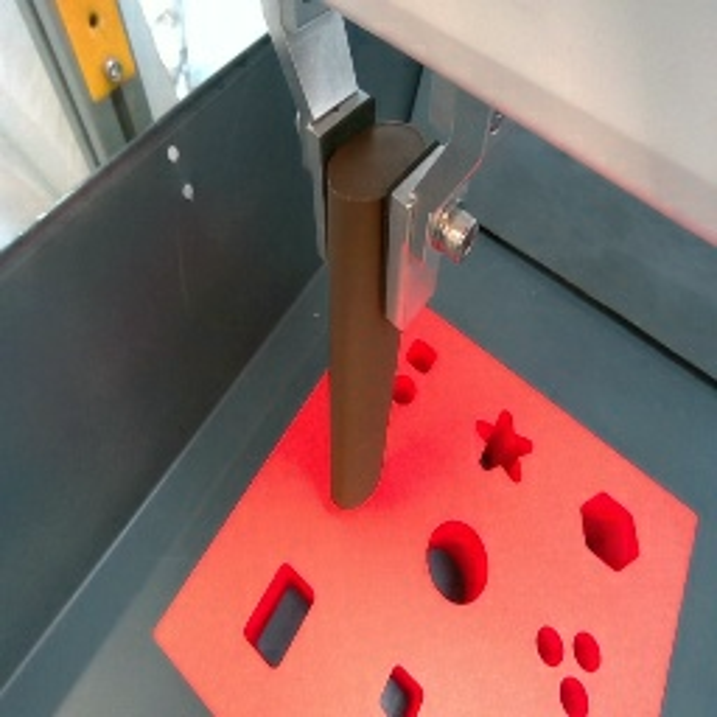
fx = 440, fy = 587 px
<question>I want to know how far the surface at (519,317) is from the surface at (317,82).</question>
<answer>31.0 cm</answer>
<question>I want to know how far the surface at (432,547) is from the surface at (485,65).</question>
<answer>25.0 cm</answer>
<question>I want to know how far the surface at (329,555) is from the surface at (373,77).</question>
<answer>29.3 cm</answer>
<question>Along the viewing direction, how far away is the surface at (373,77)?</question>
<answer>37.0 cm</answer>
<question>What depth would a depth sensor at the camera report for the surface at (519,317)?</question>
<answer>38.4 cm</answer>
